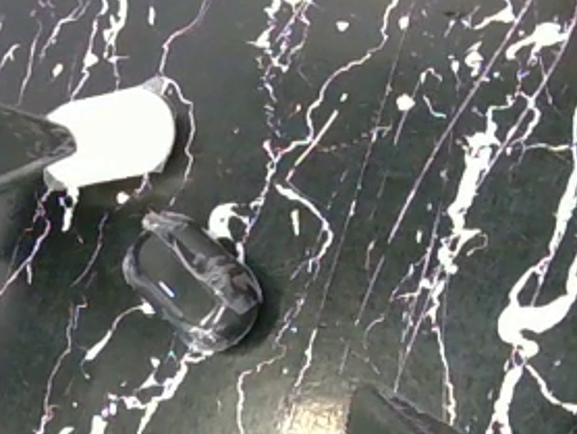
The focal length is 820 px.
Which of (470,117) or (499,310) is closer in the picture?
(499,310)

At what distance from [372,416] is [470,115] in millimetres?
223

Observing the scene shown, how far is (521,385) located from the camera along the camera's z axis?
29.9cm

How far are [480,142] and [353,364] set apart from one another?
0.322 ft

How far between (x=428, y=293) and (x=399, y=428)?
20.4 cm

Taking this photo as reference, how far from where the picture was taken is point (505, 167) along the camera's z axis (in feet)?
1.068

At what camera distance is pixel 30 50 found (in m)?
0.440

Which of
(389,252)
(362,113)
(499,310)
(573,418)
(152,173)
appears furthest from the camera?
(152,173)

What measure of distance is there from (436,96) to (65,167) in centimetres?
16.6

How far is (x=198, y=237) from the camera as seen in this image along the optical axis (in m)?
0.342

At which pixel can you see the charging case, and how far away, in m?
(115, 136), 0.367 m

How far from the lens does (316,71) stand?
36.8 centimetres

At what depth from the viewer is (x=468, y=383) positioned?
0.306m

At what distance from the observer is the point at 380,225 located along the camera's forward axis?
13.24 inches

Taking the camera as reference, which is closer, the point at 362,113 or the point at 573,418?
the point at 573,418

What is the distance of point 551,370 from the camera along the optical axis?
0.297 metres

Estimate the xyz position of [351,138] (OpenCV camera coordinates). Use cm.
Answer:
(2.5, -3.2, 35.3)

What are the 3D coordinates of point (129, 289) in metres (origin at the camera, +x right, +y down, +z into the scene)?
(-0.073, 0.033, 0.371)
